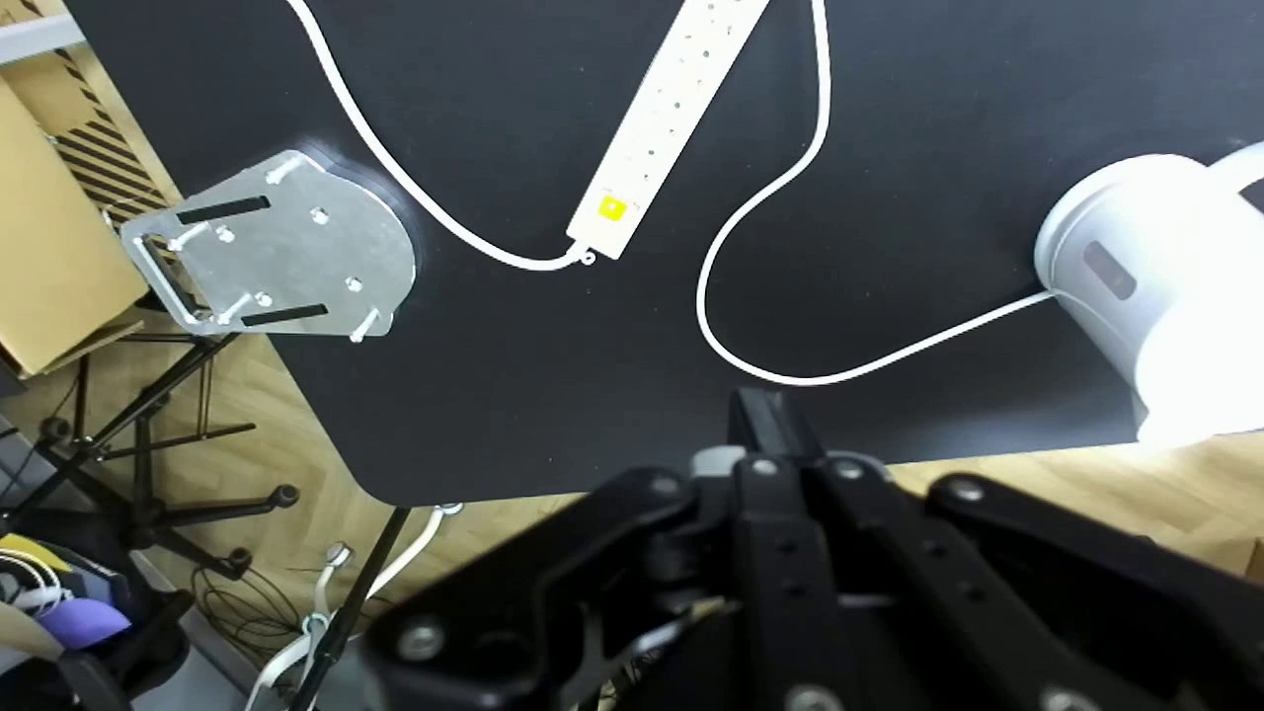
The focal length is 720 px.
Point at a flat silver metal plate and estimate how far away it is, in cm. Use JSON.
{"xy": [287, 253], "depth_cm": 68.8}
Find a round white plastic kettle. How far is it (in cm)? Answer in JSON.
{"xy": [1171, 268], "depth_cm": 45.8}
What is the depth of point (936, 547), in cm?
9.8
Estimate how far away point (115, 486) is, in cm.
214.3
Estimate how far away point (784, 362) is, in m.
0.709
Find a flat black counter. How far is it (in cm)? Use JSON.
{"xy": [514, 396], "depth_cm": 77.5}
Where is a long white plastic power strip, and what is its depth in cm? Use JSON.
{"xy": [668, 119], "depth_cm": 56.2}
